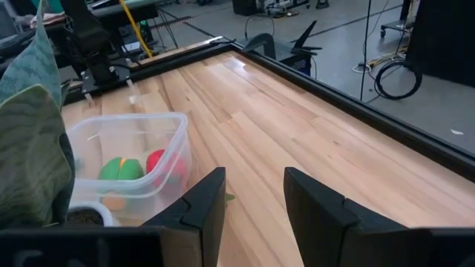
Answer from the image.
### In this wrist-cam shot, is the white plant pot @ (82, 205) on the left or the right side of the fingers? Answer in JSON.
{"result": "left"}

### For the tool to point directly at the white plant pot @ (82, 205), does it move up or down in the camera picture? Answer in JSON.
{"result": "down"}

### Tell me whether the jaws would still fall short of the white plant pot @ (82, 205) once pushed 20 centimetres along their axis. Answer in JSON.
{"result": false}

